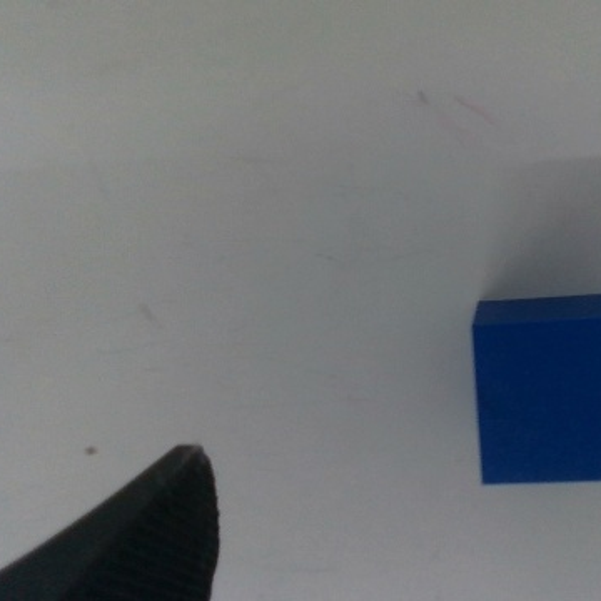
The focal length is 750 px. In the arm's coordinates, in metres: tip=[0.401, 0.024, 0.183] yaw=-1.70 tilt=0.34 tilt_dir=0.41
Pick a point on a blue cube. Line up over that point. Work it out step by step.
Blue cube: at (558, 344)
Going straight down, the gripper lands at: (489, 385)
Gap right in the picture: about 0.020 m
Gap up in the picture: about 0.013 m
Picture right, in the arm's axes = (cos(yaw), sin(yaw)) = (cos(-1.70), sin(-1.70)) = (-0.129, -0.992)
Picture up, in the arm's axes = (-sin(yaw), cos(yaw)) = (0.992, -0.129)
Move = gap right * picture right + gap up * picture up = 0.020 * (-0.129, -0.992) + 0.013 * (0.992, -0.129) = (0.010, -0.022) m
Target = tip + move = (0.401, 0.024) + (0.010, -0.022) = (0.411, 0.002) m
Length of the move = sqrt(0.010^2 + (-0.022)^2) = 0.024 m
Already lined up (within 0.02 m)? 0.024 >= 0.02, so no
